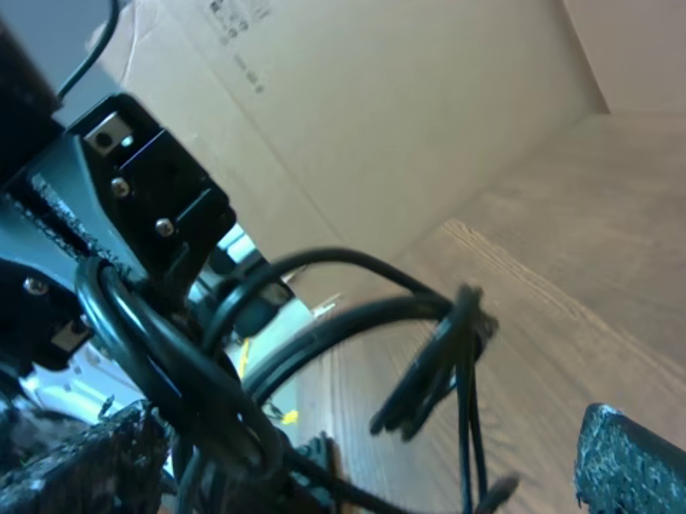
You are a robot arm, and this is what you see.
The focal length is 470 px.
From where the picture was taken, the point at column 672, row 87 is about 70.9 centimetres away.
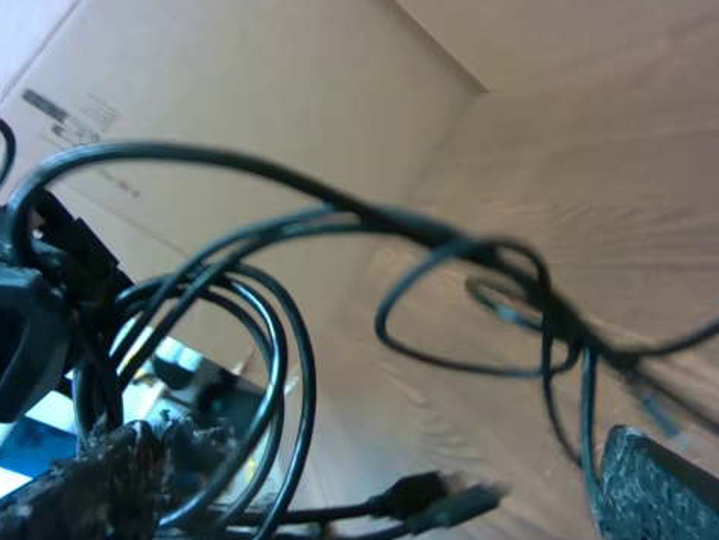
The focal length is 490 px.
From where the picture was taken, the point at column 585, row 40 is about 68.5 centimetres away.
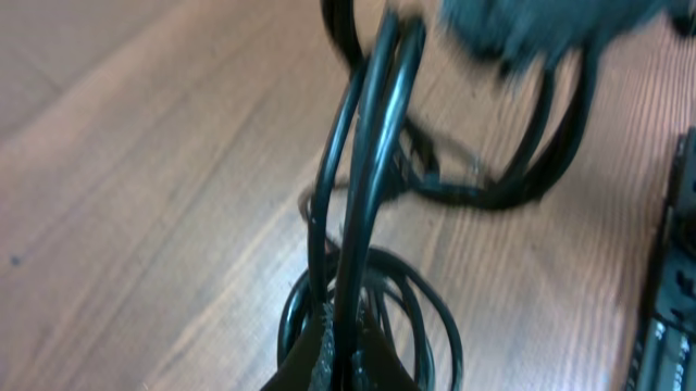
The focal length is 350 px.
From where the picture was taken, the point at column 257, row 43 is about 52.3 centimetres away.
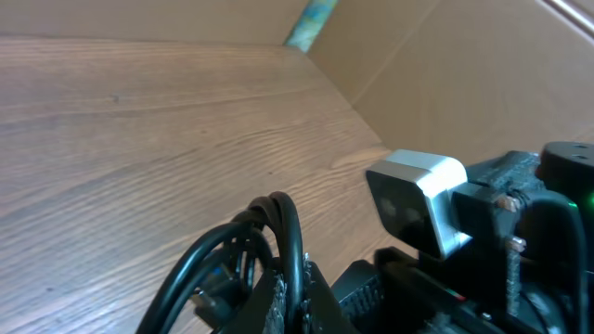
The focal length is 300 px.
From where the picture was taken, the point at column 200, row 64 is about 60.1 centimetres away.
